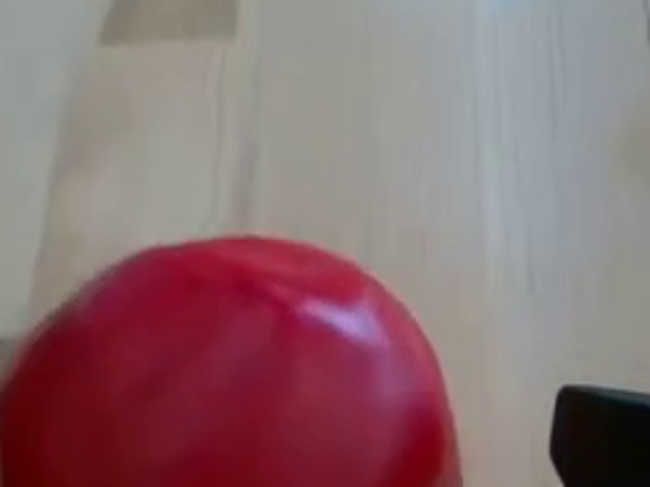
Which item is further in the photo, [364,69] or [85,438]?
[364,69]

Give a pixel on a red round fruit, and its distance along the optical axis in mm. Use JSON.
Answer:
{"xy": [225, 472], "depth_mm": 99}

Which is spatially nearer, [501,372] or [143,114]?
[501,372]

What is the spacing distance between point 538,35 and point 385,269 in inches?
2.24

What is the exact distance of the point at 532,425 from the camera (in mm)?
148

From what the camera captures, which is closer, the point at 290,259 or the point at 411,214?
the point at 290,259

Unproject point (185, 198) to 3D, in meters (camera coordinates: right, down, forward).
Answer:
(-0.028, -0.009, 0.170)

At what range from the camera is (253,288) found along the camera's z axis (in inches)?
4.26

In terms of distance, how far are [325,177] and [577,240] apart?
0.046 meters

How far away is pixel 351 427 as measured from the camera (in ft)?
0.339

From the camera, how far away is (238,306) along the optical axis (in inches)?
4.18

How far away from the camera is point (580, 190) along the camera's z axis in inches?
6.48

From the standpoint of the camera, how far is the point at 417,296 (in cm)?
15.8

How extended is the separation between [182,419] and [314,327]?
0.020 m

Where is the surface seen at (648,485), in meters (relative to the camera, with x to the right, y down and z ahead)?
(0.033, 0.026, 0.096)

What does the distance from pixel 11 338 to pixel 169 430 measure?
7.3cm

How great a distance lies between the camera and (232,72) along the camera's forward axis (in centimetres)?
18.1

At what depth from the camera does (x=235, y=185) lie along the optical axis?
17.0cm
